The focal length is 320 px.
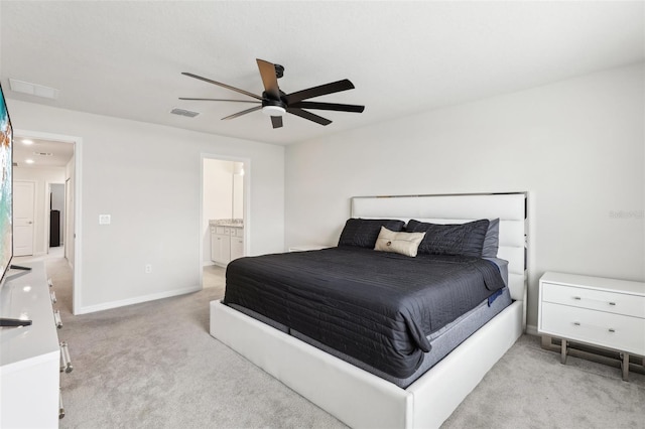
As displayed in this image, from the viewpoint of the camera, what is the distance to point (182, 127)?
4477mm

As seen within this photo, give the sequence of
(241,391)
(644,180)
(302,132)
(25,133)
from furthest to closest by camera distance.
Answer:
(302,132), (25,133), (644,180), (241,391)

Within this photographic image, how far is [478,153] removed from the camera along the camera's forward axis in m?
3.45

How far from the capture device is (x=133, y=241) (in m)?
4.18

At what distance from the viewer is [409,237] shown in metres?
3.35

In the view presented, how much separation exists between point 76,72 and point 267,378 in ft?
9.73

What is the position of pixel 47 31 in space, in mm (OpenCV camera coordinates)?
(-1817, -1210, 2094)

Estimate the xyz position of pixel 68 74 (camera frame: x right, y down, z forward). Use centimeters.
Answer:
(-219, -121, 273)

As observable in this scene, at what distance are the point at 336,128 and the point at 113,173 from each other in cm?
302

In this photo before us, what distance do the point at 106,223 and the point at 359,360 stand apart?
12.1 ft

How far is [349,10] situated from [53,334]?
2207mm

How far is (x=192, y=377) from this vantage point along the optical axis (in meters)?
2.33

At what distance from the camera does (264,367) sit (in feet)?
7.78

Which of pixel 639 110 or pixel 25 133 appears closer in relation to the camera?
pixel 639 110

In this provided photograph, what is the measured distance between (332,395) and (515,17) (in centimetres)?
256

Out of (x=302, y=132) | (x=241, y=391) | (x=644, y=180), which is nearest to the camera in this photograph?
(x=241, y=391)

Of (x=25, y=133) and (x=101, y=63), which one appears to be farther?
(x=25, y=133)

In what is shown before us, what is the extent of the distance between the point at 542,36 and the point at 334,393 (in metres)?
2.71

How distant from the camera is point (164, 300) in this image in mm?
4258

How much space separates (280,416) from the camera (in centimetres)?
189

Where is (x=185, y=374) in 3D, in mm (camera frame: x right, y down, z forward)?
(-1022, 1196, 2369)

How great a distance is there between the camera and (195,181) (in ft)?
15.4
